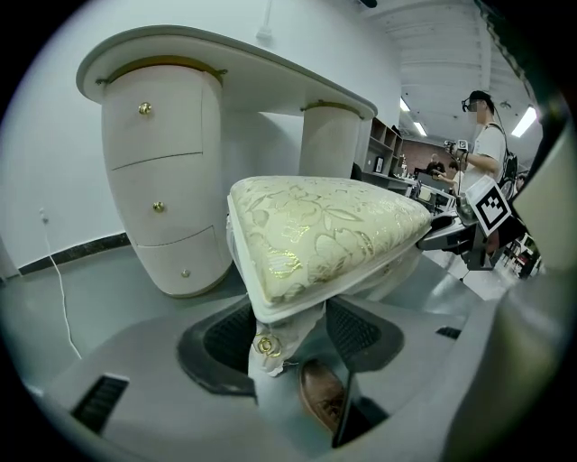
Operator: what is distance of the spot at pixel <210, 124> to the camera
Report lengths in centimeters.
Robot: The spot at pixel <210, 124> is at a depth of 29.1 centimetres.
Operator: camera to the spot at pixel <326, 169> distance pls
Report lengths in centimeters.
Robot: In this image, the depth of the spot at pixel <326, 169> is roughly 58.4 centimetres.
Operator: What distance separates the spot at pixel <182, 166> from the spot at pixel <334, 156> in centimeters?
Robot: The spot at pixel <182, 166> and the spot at pixel <334, 156> sit about 56.9 centimetres from each other.
Operator: Report the depth value at the spot at pixel <285, 128>. Report lengths in centimeters.
Robot: The camera sees the spot at pixel <285, 128> at a depth of 79.4 centimetres.
Operator: How far apart are the spot at pixel <210, 124> and the spot at pixel <326, 169> in real space, point to point in centimeters?
Robot: In the real scene, the spot at pixel <210, 124> and the spot at pixel <326, 169> are separated by 48.9 centimetres, point to point.
